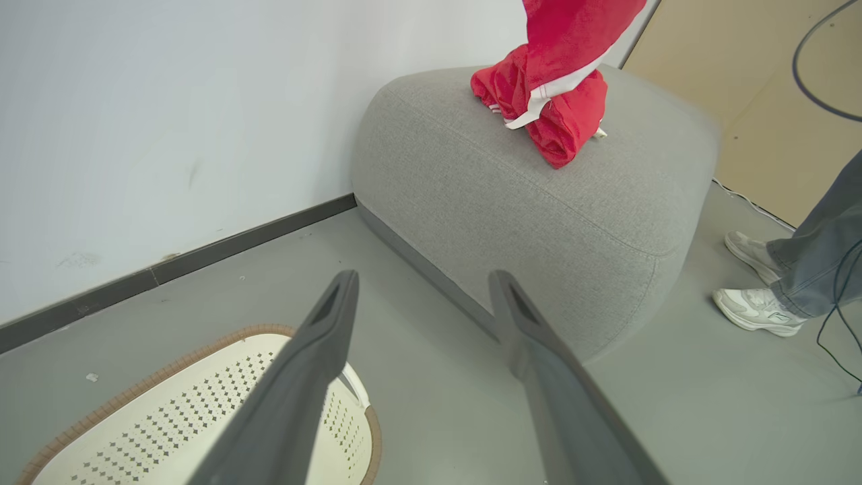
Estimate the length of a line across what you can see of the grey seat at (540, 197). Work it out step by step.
True size: about 54.0 cm
Edge pixels: (357, 139), (689, 244)
Size in pixels = sqrt((689 - 357)^2 + (244 - 139)^2) = 348 px
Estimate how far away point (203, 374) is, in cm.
36.4
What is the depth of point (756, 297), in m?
0.848
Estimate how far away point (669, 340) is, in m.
0.773
